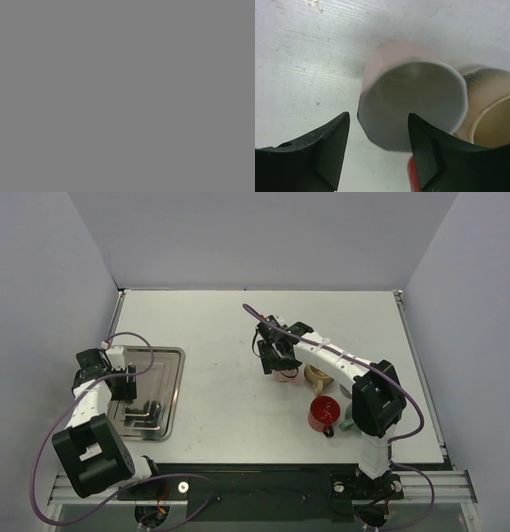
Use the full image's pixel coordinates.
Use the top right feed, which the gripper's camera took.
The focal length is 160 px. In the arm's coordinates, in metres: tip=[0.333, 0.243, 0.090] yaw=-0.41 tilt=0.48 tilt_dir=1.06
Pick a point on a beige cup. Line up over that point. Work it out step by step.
Beige cup: pixel (490, 100)
Where the gripper would land: (378, 115)
Gap right in the image: about 0.105 m
Gap up in the image: about 0.015 m
Image right, in the arm's axes = (cos(yaw), sin(yaw)) = (cos(-0.41), sin(-0.41)) = (0.917, -0.399)
Image up, in the arm's axes = (-sin(yaw), cos(yaw)) = (0.399, 0.917)
Move = gap right * image right + gap up * image up = 0.105 * (0.917, -0.399) + 0.015 * (0.399, 0.917) = (0.102, -0.028) m
Goal = tip + move = (0.333, 0.243) + (0.102, -0.028) = (0.435, 0.215) m
Distance to move = sqrt(0.102^2 + (-0.028)^2) = 0.106 m
Lined up before moving (within 0.02 m)? 0.106 >= 0.02, so no
